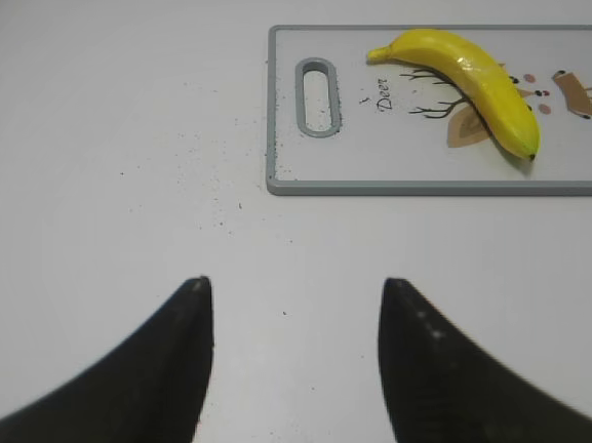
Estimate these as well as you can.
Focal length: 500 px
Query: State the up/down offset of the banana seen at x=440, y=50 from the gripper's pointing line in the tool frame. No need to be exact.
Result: 2 cm up.
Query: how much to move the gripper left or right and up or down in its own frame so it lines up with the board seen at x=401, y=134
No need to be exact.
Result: 10 cm to the right / 4 cm down.
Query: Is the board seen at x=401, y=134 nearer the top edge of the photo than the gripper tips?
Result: Yes.
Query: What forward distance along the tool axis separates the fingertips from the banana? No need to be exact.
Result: Approx. 39 cm.
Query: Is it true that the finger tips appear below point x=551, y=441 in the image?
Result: No.
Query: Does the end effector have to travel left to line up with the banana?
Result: No.
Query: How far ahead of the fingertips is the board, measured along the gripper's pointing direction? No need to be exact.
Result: Approx. 33 cm.
